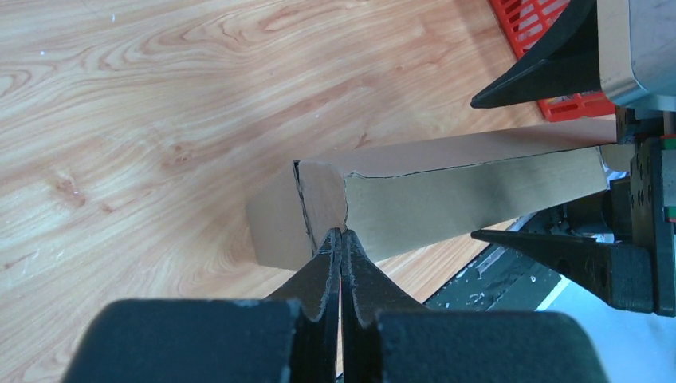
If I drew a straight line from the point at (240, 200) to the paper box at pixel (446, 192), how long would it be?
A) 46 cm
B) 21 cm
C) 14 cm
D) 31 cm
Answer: B) 21 cm
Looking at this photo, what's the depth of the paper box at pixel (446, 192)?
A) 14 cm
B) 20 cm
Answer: B) 20 cm
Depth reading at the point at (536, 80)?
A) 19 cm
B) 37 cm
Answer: A) 19 cm
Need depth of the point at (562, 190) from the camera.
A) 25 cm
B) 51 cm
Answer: A) 25 cm
